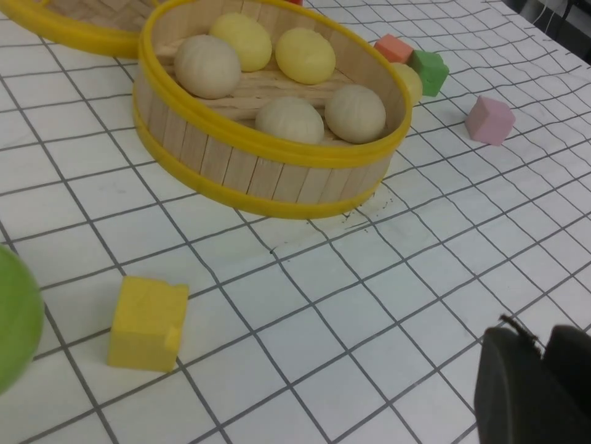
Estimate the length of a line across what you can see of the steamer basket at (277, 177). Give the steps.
Actual span ≈ 19.3 cm
Edge pixels: (139, 58), (391, 155)
Span in pixels = √((391 − 139)² + (155 − 58)²) = 270 px
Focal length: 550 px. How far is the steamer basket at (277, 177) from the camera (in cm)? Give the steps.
Distance from the camera = focal length × actual span ÷ span in pixels = 550 × 19.3 ÷ 270 = 39.3 cm
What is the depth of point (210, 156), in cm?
38.1
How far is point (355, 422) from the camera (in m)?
0.312
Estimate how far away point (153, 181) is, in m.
0.394
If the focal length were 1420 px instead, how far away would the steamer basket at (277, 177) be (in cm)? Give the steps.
Distance from the camera = focal length × actual span ÷ span in pixels = 1420 × 19.3 ÷ 270 = 101.5 cm
